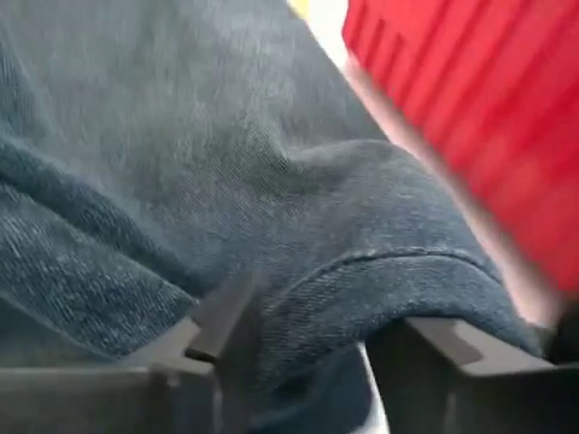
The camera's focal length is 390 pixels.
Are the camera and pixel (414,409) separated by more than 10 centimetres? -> no
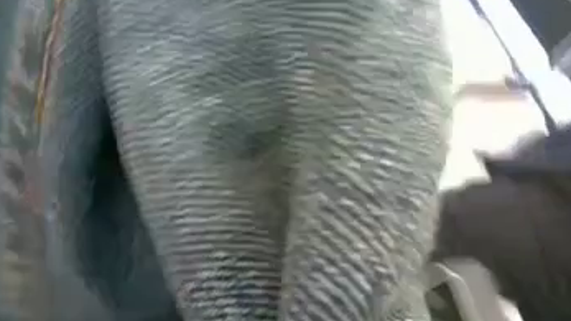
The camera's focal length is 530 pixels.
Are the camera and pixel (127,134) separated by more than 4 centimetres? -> yes
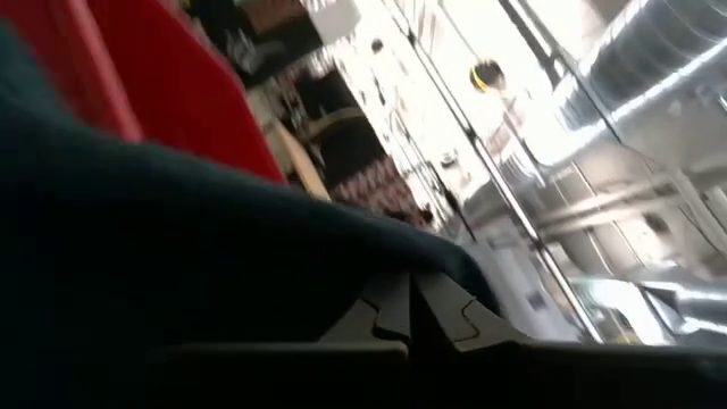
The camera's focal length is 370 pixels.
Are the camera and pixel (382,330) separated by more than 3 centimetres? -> yes
